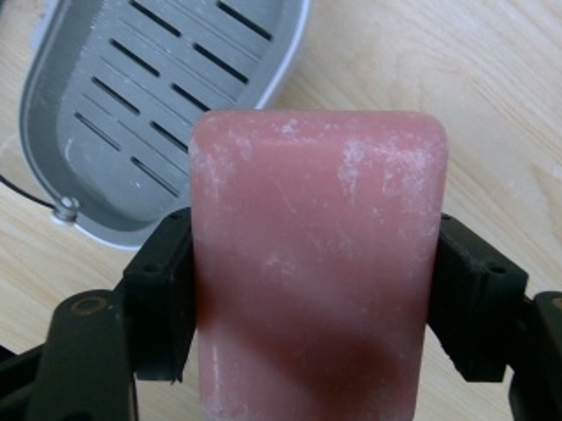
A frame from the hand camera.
Which of pixel column 43, row 55 and pixel column 429, row 400 is at the greater distance from the camera? Return JSON. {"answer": "pixel column 429, row 400"}
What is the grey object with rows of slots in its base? A soap dish.
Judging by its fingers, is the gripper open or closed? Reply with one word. Closed
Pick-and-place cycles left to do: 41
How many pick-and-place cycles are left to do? 41 cycles
Compute the depth of the pink soap bar near column 320, row 255 in camera coordinates. [millimeters] Return JSON. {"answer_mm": 66}
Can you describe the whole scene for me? Two black gripper fingers are on either side of a pink, rounded block that looks like a bar of soap with whitish marks on it. Behind it, a grey slotted dish sits on a light wood-grain surface. A thin dark cord or wire shows at the left edge, next to the dish.
